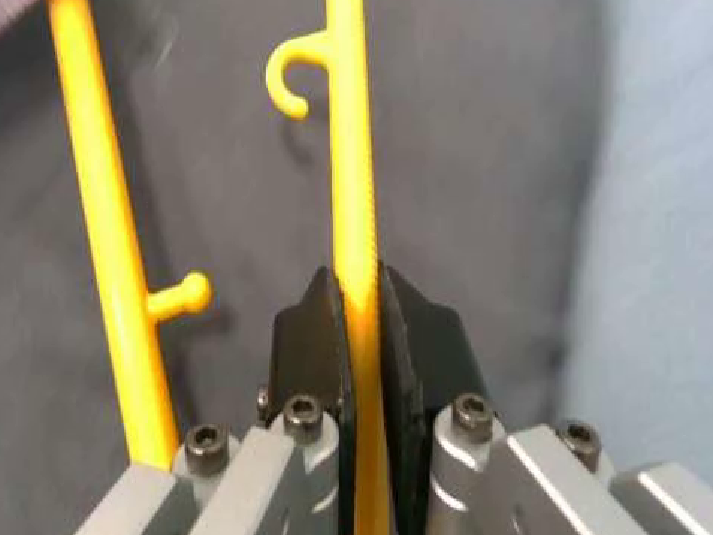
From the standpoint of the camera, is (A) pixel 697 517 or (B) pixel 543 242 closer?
(A) pixel 697 517

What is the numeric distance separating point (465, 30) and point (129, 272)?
15.9cm

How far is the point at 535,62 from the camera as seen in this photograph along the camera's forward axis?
22.4cm

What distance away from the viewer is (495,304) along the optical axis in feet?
0.621

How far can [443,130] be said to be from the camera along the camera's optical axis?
0.195 m

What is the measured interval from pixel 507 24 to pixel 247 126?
12.7 cm

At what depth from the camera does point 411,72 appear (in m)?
0.197

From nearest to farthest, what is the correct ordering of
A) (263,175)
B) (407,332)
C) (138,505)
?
(138,505)
(407,332)
(263,175)

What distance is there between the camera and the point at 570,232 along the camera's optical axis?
0.645 ft

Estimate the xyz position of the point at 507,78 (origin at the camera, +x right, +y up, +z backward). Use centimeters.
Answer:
(6.3, 6.0, -21.6)

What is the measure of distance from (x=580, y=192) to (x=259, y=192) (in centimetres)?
12.6

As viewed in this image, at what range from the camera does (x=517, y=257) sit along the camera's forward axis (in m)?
0.193

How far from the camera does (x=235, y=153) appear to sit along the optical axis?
16.8cm

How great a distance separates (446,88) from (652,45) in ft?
0.247

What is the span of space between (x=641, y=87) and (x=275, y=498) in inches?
7.26

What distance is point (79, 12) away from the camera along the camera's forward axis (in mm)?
135

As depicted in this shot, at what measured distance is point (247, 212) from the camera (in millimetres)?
166

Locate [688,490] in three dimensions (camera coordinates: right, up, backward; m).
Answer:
(0.047, -0.024, -0.071)

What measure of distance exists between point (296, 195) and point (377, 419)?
0.071 m

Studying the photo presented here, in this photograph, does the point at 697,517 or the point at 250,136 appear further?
the point at 250,136

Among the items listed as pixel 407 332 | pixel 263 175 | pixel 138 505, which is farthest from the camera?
pixel 263 175

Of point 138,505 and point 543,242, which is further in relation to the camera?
point 543,242

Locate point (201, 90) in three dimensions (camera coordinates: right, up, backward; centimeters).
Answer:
(-5.6, 4.7, -17.1)
